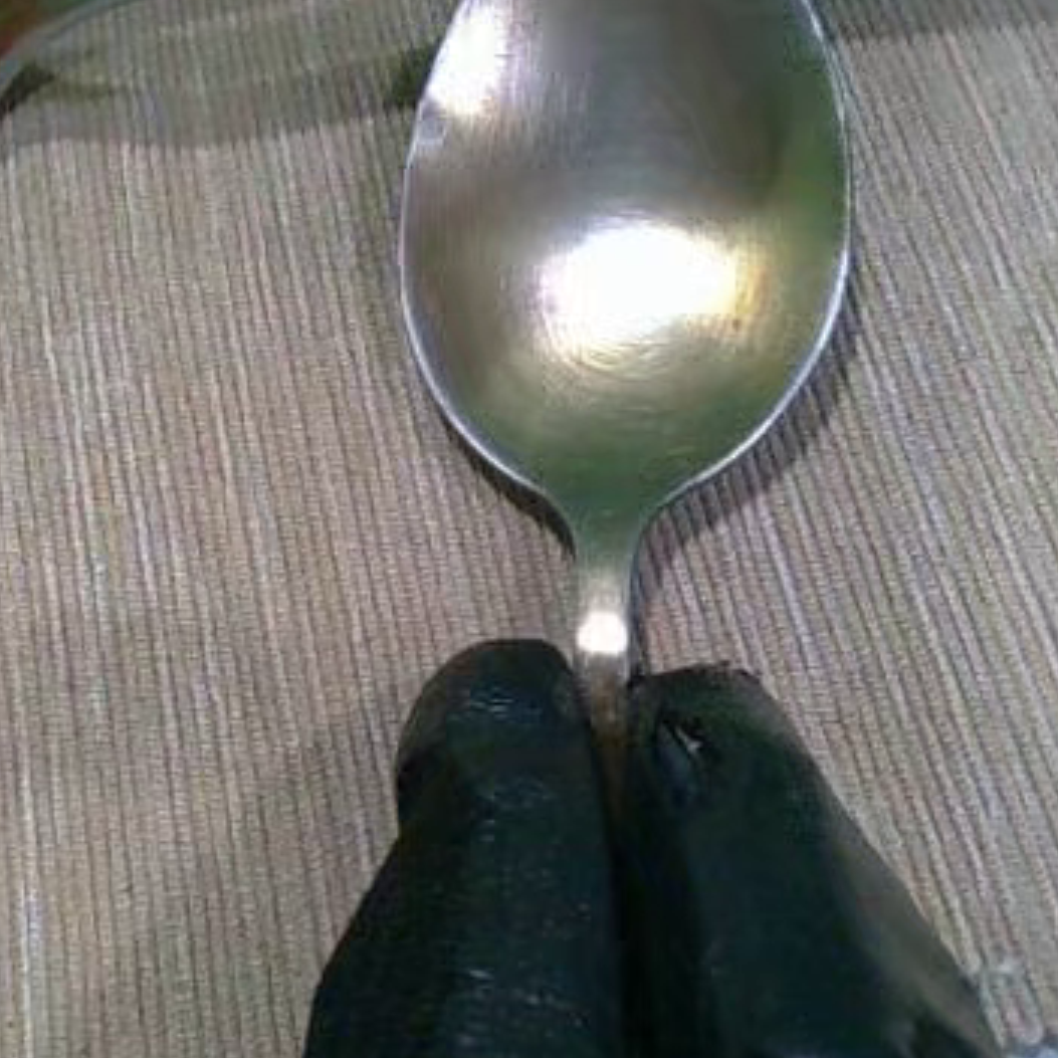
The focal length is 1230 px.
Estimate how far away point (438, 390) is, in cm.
11.7
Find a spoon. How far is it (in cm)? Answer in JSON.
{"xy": [628, 209], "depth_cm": 11.6}
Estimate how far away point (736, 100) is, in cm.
11.6
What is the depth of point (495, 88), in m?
0.117
